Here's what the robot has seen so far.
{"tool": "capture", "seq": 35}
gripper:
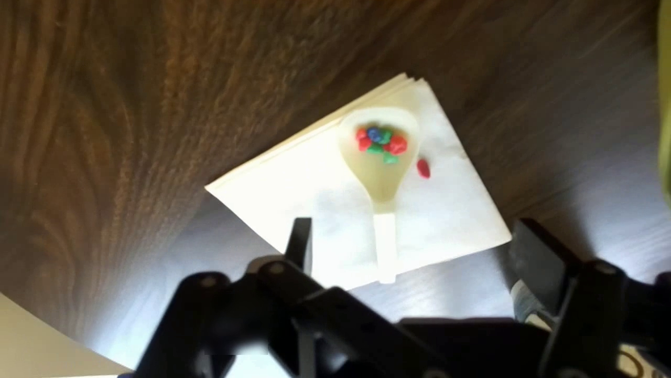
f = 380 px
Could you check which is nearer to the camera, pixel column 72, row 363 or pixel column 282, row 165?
pixel column 282, row 165

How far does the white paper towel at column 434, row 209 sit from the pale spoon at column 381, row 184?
42 millimeters

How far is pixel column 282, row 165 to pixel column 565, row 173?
139 millimeters

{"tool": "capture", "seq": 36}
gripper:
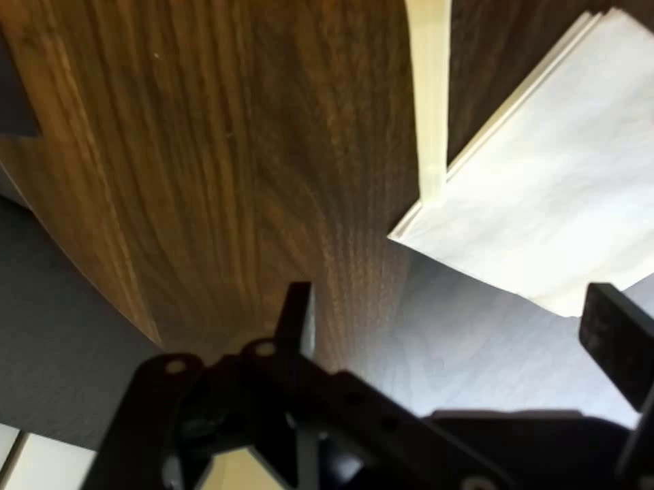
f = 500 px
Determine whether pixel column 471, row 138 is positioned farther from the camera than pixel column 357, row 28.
yes

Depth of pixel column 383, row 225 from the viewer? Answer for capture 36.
226 millimeters

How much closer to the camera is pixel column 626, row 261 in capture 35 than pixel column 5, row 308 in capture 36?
758 millimeters

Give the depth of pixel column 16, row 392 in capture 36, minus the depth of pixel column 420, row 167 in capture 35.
907 millimeters

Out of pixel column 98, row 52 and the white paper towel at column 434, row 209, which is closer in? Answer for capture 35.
pixel column 98, row 52

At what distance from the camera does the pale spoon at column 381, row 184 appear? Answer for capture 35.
185 millimeters

